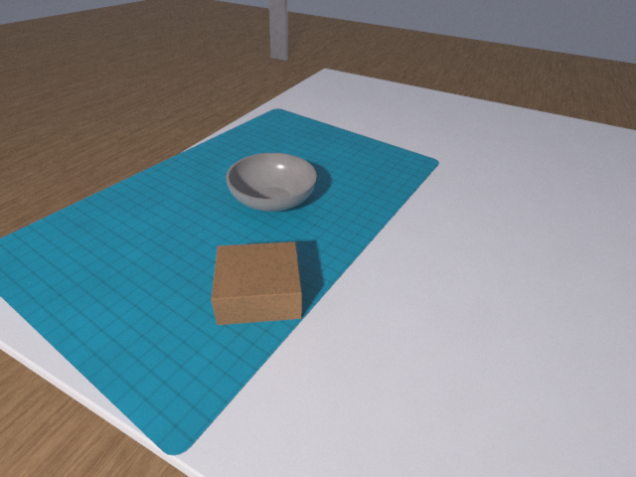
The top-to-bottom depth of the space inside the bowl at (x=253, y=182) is 3.9 centimetres.
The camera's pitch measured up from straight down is 49°.
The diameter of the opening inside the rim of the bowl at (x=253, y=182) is 11.8 centimetres.
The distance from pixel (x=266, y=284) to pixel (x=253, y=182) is 23.6 centimetres.
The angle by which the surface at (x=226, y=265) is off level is 0°.
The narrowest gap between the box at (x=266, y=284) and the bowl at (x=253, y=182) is 8.0 centimetres.
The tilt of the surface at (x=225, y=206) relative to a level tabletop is 0°.
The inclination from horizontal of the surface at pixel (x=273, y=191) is 2°.
